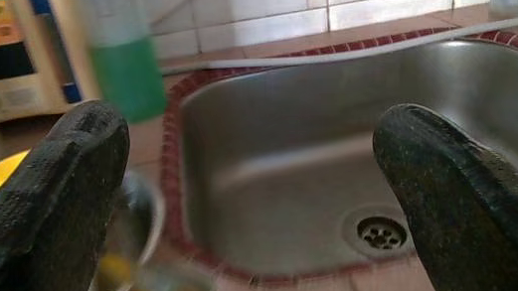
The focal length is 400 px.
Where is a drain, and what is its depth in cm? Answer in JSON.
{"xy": [379, 231], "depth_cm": 44.1}
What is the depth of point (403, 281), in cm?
19.3
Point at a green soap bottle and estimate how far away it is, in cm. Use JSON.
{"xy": [120, 44], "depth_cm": 36.0}
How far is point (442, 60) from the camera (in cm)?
51.0
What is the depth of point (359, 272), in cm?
20.2
